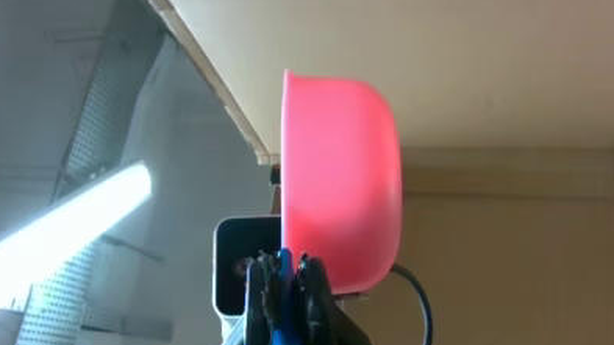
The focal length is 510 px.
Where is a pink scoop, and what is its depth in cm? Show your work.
Pixel: (341, 163)
Edge pixels: (341, 80), (341, 292)
Apparent size = 292 - 80 = 212 px
True size ≈ 6.6 cm
Depth = focal length * true size / apparent size = 510 * 6.6 / 212 = 15.9 cm
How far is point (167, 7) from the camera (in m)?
0.835
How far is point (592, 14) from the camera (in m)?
0.715
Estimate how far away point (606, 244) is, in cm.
94.7
